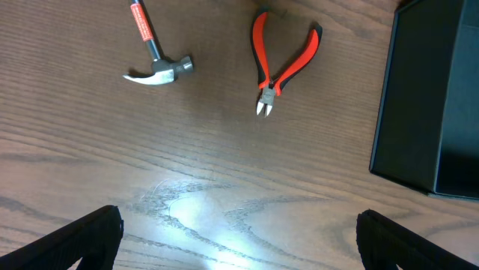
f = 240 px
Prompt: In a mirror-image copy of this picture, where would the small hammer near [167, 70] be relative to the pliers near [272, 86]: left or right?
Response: right

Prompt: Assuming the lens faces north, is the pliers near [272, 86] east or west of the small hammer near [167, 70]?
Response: east

